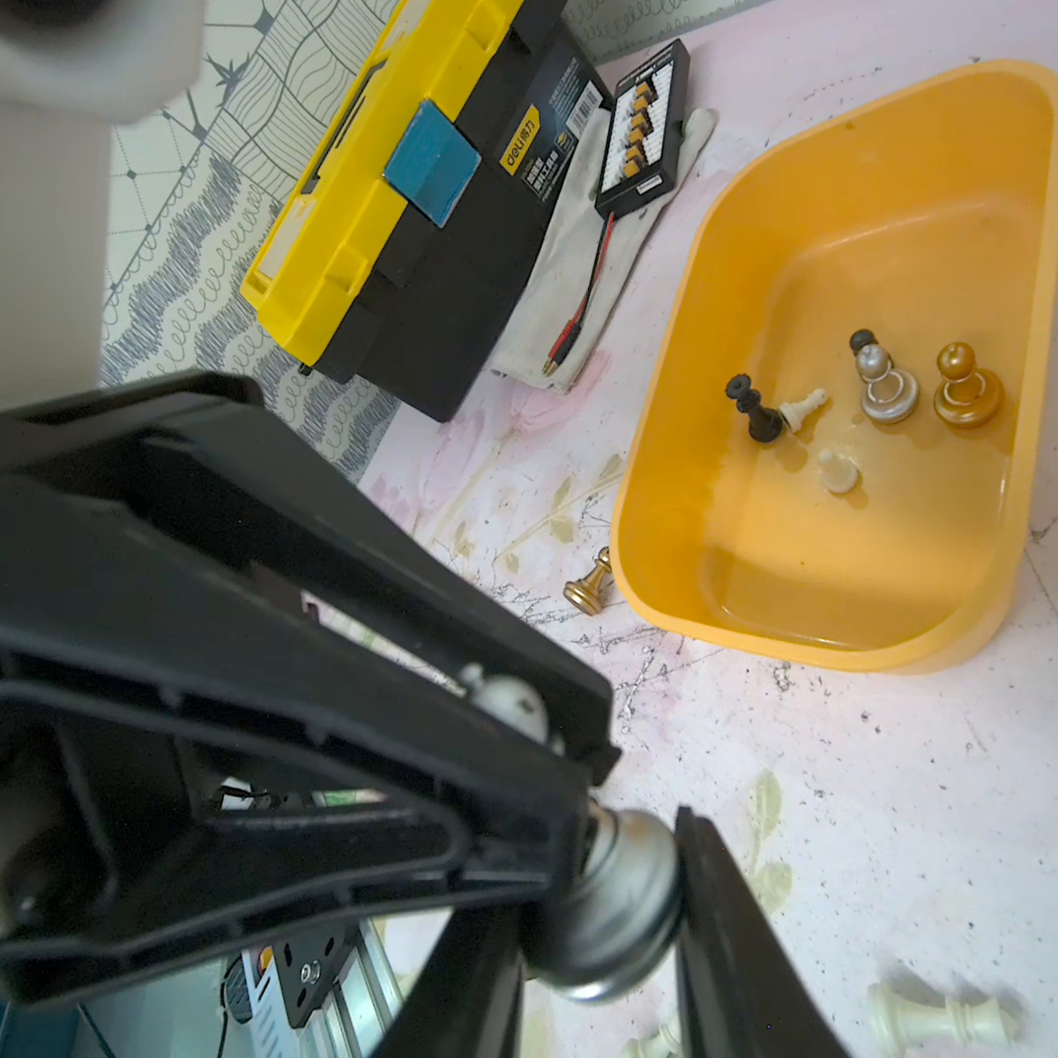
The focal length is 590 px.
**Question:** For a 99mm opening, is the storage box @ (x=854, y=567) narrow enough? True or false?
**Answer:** False

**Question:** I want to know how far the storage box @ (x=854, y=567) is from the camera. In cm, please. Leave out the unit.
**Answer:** 26.6

